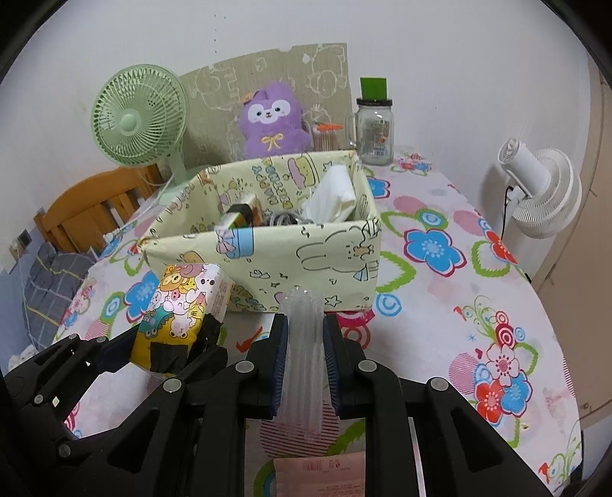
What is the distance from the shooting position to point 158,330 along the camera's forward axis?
112 millimetres

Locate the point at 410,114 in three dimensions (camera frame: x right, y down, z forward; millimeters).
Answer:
(267, -369, 462)

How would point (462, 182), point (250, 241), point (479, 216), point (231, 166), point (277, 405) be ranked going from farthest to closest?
1. point (462, 182)
2. point (479, 216)
3. point (231, 166)
4. point (250, 241)
5. point (277, 405)

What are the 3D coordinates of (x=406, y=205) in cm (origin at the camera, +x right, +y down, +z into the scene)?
(15.2, -8.4, 31.9)

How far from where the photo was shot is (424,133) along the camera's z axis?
0.49 m

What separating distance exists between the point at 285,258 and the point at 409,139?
1.813 ft

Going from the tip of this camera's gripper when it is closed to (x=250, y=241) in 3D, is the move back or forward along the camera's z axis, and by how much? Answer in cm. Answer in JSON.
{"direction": "forward", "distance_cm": 1.9}

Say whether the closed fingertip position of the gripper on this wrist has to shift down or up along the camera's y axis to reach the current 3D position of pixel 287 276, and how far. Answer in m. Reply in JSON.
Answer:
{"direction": "up", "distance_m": 0.025}

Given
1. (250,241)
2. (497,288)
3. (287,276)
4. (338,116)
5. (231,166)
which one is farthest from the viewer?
(338,116)

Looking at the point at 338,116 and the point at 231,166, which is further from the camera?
the point at 338,116

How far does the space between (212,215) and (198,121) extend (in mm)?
392

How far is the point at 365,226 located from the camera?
0.14 meters

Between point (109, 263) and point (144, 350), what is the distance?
1.141ft

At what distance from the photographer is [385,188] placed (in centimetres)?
36.0

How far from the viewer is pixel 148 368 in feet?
0.33

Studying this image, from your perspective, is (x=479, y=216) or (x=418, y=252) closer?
(x=418, y=252)

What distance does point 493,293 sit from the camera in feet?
0.62

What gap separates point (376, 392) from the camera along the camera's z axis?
6.2 cm

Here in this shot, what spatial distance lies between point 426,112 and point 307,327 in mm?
609

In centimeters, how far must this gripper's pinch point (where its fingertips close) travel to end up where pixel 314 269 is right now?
4.7

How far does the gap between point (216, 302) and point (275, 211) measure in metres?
0.19

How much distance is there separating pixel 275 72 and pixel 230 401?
591 millimetres

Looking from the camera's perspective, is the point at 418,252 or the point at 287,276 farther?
the point at 418,252

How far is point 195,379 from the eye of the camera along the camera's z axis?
9.0 centimetres

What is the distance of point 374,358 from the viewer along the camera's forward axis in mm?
172

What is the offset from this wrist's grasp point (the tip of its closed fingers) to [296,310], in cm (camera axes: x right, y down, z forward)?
(-0.6, -0.8, 0.6)

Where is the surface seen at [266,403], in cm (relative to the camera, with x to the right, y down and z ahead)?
(-1.2, 4.4, 6.4)
